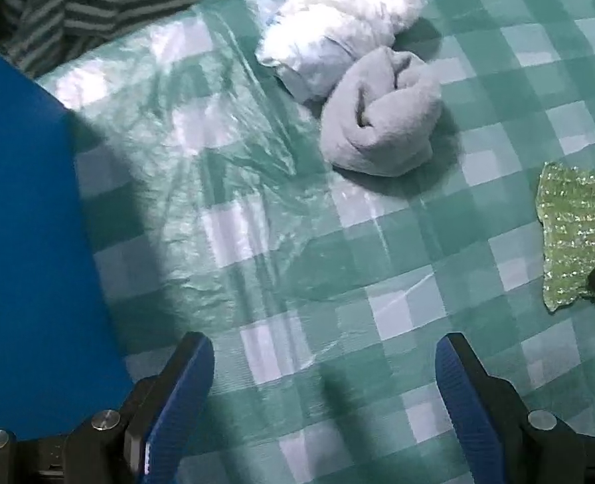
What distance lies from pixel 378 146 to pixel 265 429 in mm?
145

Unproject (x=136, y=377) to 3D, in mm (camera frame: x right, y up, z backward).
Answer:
(-86, -71, -196)

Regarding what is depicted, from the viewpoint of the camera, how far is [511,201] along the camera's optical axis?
0.196 metres

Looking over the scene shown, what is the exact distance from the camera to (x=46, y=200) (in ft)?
0.553

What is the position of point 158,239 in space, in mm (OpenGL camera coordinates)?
(-72, 1, -202)

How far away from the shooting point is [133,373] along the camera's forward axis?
19.6 centimetres

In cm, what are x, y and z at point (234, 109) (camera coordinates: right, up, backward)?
(-3.4, 7.0, -20.7)

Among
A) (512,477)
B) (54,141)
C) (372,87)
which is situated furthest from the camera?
(54,141)

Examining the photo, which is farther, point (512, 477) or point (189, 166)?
point (189, 166)

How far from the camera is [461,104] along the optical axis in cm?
20.2

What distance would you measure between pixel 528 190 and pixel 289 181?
130 millimetres

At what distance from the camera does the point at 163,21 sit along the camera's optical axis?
0.216 meters

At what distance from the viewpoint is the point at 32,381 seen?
0.115 m

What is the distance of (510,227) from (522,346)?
64 millimetres

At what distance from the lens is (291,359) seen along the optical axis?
0.634ft

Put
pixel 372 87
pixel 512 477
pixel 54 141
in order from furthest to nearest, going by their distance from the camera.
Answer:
pixel 54 141 → pixel 372 87 → pixel 512 477

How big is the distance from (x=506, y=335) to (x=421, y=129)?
0.115m

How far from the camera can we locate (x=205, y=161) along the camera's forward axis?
0.205 metres

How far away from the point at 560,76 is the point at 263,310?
22.7 cm

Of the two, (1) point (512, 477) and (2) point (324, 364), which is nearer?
(1) point (512, 477)

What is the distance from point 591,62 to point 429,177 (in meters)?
0.155

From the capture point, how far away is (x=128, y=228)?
8.02 inches
